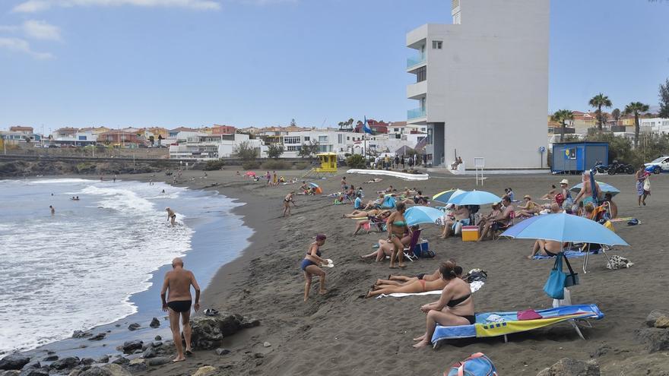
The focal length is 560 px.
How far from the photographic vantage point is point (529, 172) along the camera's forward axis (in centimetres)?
3784

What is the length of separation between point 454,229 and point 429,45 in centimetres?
2692

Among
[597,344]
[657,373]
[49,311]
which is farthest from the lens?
[49,311]

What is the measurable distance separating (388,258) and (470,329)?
231 inches

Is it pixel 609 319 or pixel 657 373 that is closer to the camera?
pixel 657 373

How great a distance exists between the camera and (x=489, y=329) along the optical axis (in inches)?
250

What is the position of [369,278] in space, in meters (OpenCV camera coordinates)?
(0.67, 1.74, 10.84)

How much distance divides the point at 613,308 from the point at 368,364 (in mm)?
3144

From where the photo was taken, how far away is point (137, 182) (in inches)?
2886

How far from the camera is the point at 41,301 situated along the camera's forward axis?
1270 centimetres

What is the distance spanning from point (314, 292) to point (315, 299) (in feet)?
1.65

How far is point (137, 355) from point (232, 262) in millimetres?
8210

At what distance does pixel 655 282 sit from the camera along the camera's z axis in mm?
7938

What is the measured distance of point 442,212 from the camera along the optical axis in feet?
43.1

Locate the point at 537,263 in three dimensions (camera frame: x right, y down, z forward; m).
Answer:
(3.72, 1.39, 10.28)

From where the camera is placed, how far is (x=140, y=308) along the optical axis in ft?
39.4

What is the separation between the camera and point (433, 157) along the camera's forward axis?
42.1m

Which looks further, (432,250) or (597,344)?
(432,250)

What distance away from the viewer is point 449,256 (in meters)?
12.2

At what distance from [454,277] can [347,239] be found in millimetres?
9909

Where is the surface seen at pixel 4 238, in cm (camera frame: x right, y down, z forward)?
(-1417, 215, 2412)

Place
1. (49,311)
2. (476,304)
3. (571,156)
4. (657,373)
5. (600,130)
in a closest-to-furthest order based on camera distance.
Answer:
1. (657,373)
2. (476,304)
3. (49,311)
4. (571,156)
5. (600,130)

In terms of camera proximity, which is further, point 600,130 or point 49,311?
point 600,130
